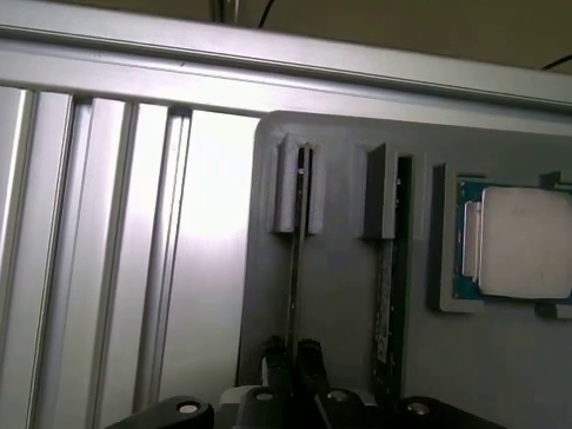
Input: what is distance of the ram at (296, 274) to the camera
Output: It's about 17.6 centimetres away.
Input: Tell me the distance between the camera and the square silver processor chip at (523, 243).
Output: The square silver processor chip at (523, 243) sits about 18.2 centimetres away.
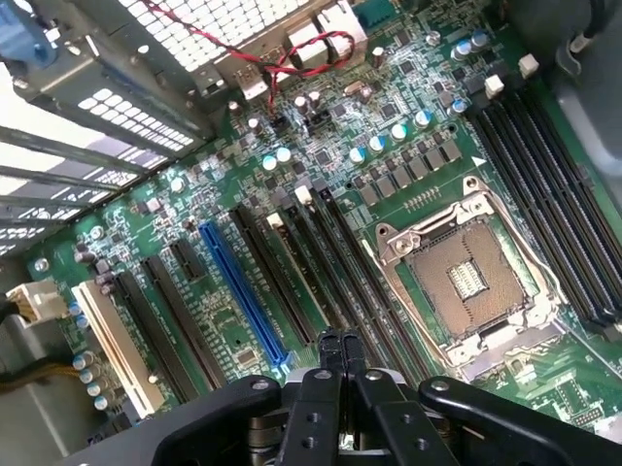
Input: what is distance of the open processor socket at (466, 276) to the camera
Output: It's about 21.7 centimetres away.
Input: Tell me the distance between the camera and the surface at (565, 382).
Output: The surface at (565, 382) sits about 21.4 centimetres away.
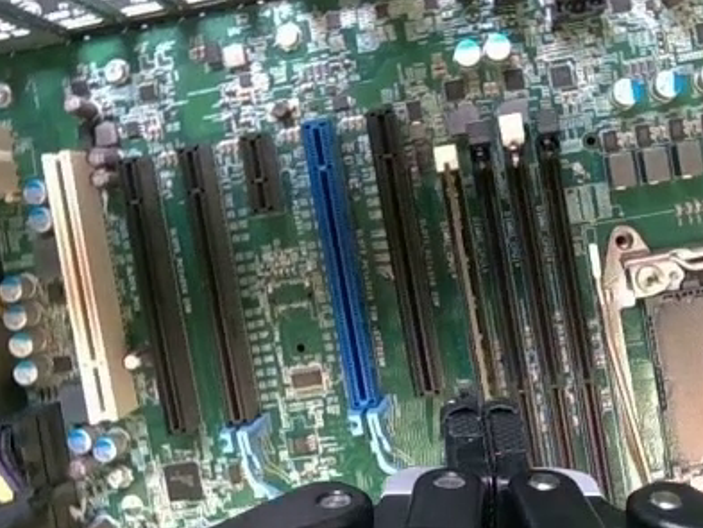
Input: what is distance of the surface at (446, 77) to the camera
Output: It's about 21.8 centimetres away.
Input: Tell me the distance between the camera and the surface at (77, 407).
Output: The surface at (77, 407) sits about 24.6 centimetres away.
